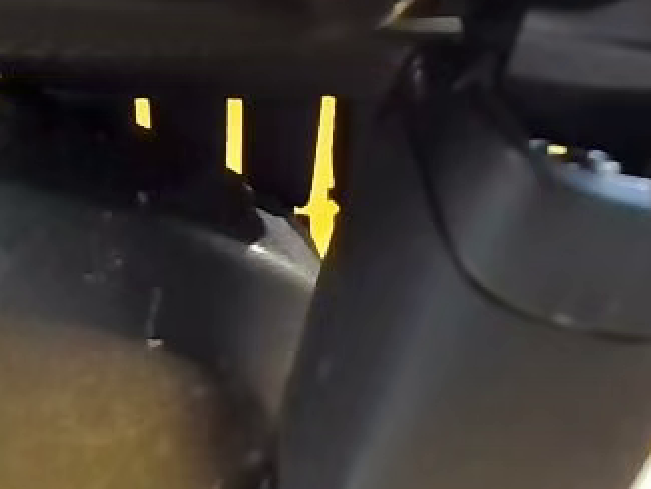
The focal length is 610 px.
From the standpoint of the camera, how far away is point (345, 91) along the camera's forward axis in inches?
3.13

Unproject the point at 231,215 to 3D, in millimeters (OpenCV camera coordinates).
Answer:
(-14, -4, 91)

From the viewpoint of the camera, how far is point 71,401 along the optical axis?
0.08 metres

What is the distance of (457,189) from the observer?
64 mm

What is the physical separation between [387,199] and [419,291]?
11 millimetres

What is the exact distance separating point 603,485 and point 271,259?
4.9cm

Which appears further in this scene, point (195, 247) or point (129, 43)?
point (195, 247)

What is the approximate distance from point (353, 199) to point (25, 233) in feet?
0.14

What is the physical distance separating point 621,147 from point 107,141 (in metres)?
0.07

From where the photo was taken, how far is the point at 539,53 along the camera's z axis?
60 mm

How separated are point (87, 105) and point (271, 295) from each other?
4.1cm

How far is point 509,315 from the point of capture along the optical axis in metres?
0.07

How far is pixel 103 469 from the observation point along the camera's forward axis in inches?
3.46

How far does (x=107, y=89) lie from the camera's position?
0.283ft

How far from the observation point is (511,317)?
6.7 cm

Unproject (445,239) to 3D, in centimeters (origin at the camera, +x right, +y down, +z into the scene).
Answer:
(1.2, -0.1, 6.6)

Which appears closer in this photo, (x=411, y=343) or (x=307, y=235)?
(x=411, y=343)

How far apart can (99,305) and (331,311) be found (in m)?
0.03

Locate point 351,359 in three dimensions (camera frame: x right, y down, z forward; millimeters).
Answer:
(3, 14, 78)

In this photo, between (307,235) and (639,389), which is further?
(307,235)

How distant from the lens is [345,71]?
7.6cm
